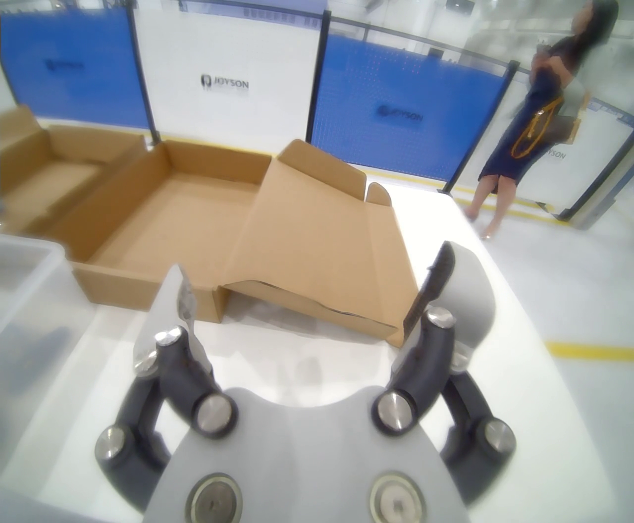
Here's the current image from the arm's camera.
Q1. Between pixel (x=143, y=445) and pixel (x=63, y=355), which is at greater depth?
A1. pixel (x=63, y=355)

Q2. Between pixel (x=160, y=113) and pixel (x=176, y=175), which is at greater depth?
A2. pixel (x=160, y=113)

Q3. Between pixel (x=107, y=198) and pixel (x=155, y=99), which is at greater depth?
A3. pixel (x=155, y=99)

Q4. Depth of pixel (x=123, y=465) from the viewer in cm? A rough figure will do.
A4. about 6 centimeters

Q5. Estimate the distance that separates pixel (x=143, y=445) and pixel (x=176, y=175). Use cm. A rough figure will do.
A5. about 52 centimeters

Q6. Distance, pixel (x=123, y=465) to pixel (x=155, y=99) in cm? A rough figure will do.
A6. about 281 centimeters

